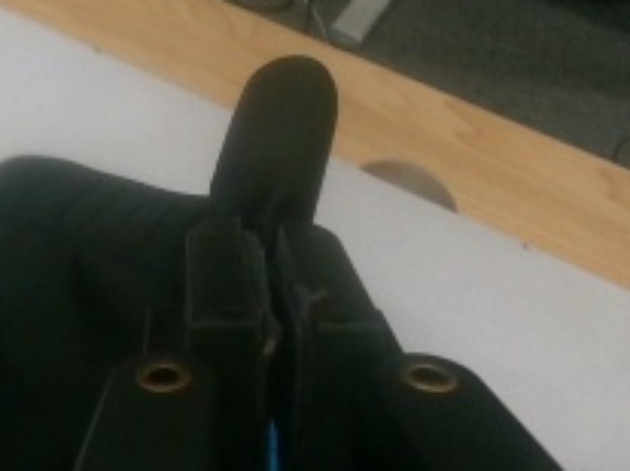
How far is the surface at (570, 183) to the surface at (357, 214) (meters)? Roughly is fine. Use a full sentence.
Measured in 3D, the distance from the surface at (570, 183) to the surface at (357, 214) is 0.13m.
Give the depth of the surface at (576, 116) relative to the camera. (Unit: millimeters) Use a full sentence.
In camera coordinates, the surface at (576, 116) has a depth of 1441mm.
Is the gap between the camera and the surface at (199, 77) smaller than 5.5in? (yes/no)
No
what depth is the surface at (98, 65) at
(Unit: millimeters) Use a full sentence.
From the viewpoint of this photo, the surface at (98, 65) is 281mm away.
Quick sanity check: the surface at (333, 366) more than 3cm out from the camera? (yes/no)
Yes
